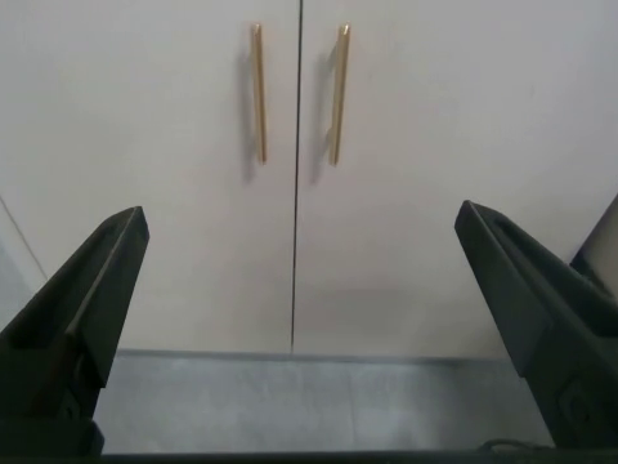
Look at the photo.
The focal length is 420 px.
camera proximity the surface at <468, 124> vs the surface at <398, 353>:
The surface at <468, 124>
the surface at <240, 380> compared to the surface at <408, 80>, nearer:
The surface at <408, 80>
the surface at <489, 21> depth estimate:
0.382m
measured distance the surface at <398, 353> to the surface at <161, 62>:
0.606m
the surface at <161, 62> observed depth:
0.389m
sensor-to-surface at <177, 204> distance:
0.507m
